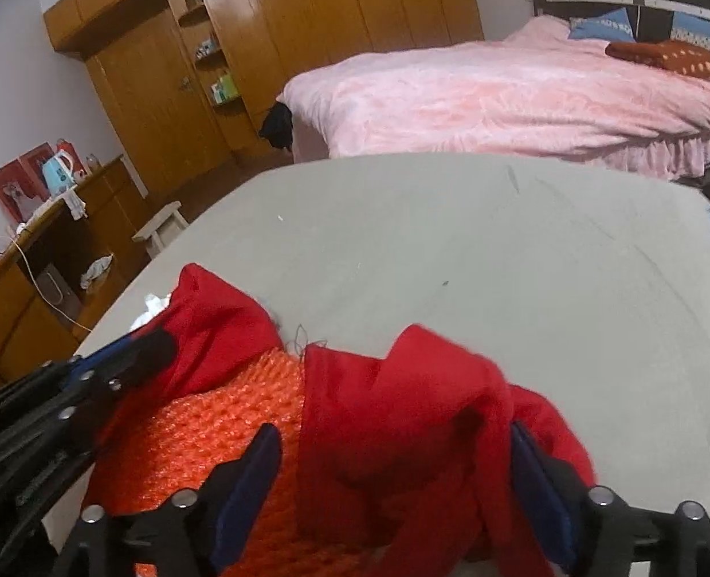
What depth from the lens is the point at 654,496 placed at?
0.253ft

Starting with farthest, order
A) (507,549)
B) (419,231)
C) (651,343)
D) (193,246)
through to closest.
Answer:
(193,246), (419,231), (651,343), (507,549)

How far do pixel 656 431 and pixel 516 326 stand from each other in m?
0.087

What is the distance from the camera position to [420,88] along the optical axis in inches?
21.84

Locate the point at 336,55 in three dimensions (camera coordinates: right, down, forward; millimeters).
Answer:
(-209, -2006, 2543)

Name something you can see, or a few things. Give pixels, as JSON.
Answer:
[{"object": "mesh bag", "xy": [208, 446]}]

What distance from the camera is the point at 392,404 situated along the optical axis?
110 mm

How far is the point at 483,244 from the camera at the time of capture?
0.710 ft

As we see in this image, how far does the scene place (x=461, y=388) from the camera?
0.100 metres

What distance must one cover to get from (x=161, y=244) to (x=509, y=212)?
1764 millimetres

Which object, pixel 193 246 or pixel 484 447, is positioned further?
pixel 193 246

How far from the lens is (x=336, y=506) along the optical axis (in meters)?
0.103

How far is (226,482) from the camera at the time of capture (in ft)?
0.246

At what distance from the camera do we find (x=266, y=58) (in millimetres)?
2392

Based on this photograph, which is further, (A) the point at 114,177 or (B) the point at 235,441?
(A) the point at 114,177

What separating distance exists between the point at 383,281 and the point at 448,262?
4.2 cm

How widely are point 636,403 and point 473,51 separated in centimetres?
161.5

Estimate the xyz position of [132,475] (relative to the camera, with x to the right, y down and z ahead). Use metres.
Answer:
(-0.112, 0.085, 0.128)
